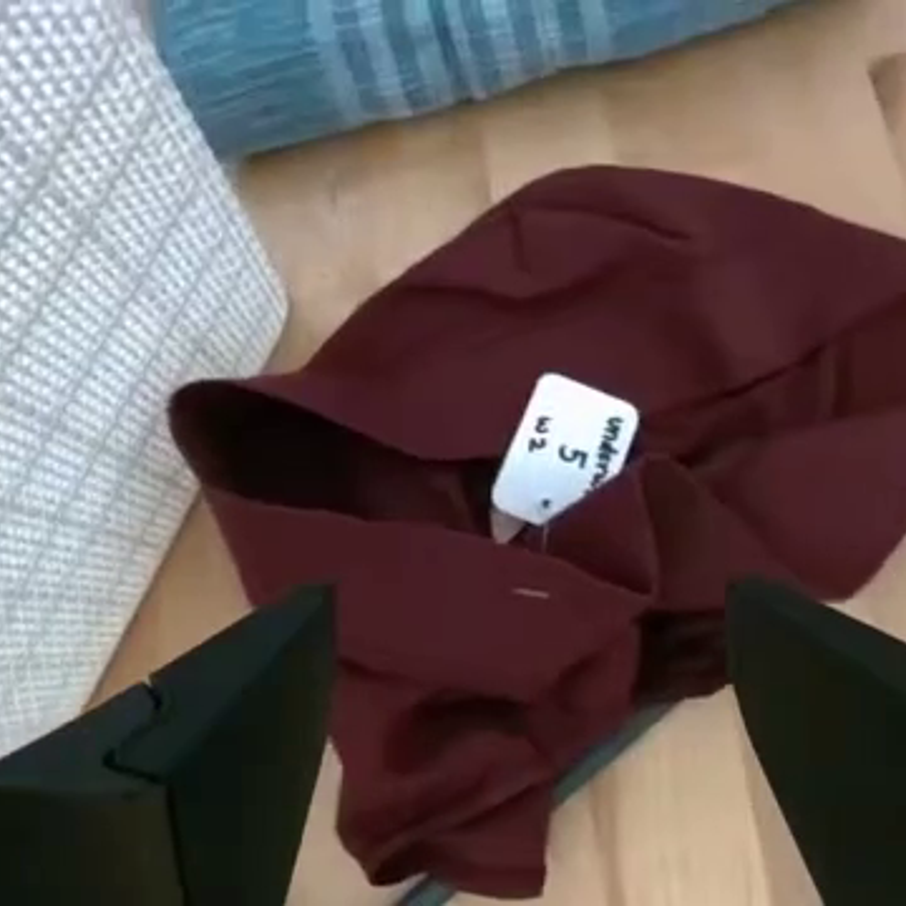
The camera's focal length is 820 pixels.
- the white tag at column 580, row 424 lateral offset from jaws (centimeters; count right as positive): 3
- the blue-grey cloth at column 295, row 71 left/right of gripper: left
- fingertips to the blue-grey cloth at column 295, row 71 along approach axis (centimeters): 23
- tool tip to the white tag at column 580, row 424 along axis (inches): 6
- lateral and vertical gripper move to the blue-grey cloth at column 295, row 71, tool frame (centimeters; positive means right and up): -7, 9
